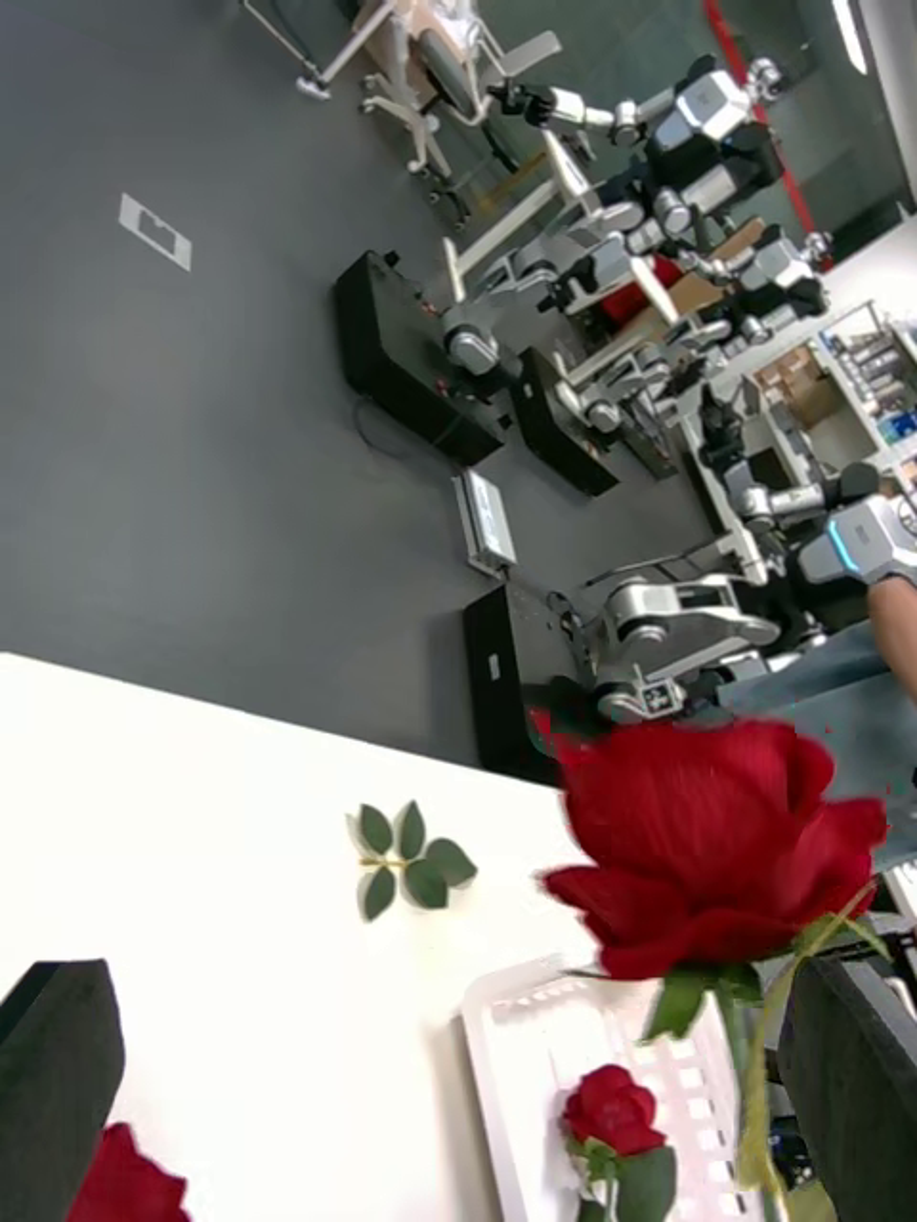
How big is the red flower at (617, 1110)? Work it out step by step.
Real size ≈ 8.0 cm
Endpoints: (565, 1124), (654, 1102)
Apparent size = √((654 − 565)² + (1124 − 1102)²) = 92 px
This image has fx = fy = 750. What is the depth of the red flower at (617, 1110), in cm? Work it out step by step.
Depth = focal length × real size ÷ apparent size = 750 × 8.0 ÷ 92 = 65.2 cm
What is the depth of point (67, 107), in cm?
204.5
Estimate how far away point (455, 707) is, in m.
2.19
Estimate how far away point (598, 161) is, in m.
4.05
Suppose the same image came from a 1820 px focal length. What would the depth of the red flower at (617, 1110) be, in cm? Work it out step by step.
Depth = focal length × real size ÷ apparent size = 1820 × 8.0 ÷ 92 = 158.3 cm
